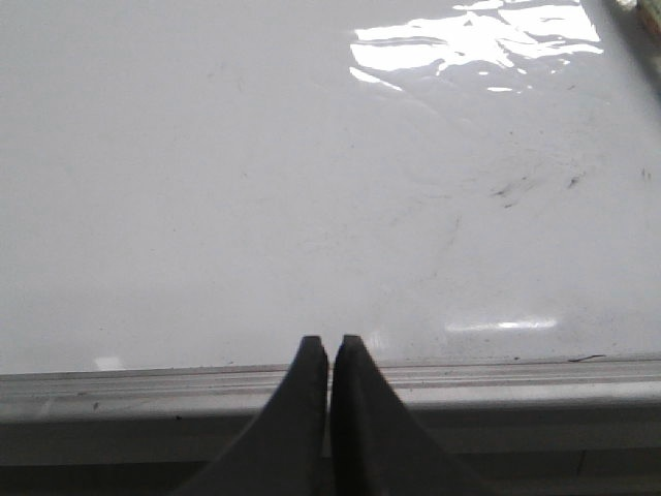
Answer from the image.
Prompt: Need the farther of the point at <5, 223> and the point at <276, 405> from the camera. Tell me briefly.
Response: The point at <5, 223> is more distant.

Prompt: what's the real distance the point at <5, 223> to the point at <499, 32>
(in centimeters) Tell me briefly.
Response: Straight line: 23.6 cm.

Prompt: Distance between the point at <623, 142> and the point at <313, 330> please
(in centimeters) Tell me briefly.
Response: About 16.0 cm apart.

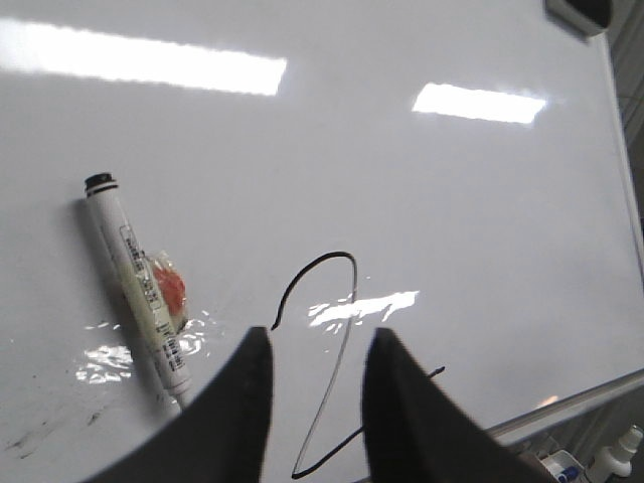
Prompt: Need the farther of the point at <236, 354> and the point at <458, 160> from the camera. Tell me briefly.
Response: The point at <458, 160> is more distant.

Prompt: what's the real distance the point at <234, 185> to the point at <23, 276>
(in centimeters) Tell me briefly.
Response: Straight line: 12.4 cm.

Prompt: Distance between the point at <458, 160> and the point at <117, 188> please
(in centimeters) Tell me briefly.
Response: About 29.7 cm apart.

